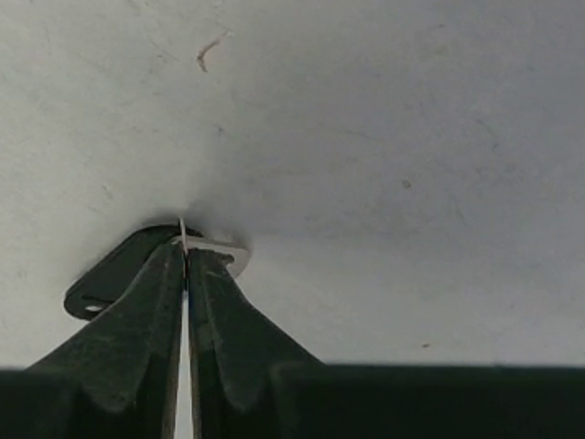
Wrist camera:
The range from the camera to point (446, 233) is 6.4 inches.
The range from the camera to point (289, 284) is 6.9 inches.
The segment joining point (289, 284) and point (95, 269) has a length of 2.0 inches.
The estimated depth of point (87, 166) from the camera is 5.6 inches.
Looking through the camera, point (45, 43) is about 4.7 inches away.
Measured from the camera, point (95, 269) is 6.5 inches away.
